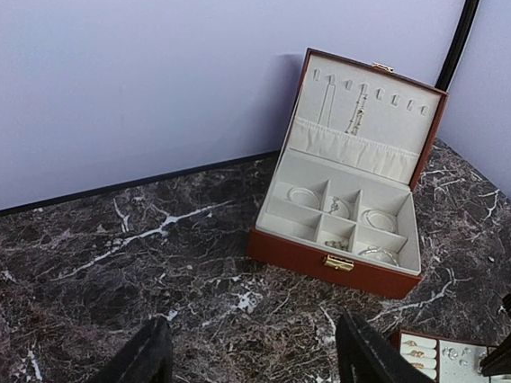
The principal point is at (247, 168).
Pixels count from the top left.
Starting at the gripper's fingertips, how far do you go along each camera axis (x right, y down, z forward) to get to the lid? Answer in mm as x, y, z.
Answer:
(184, -133, 365)
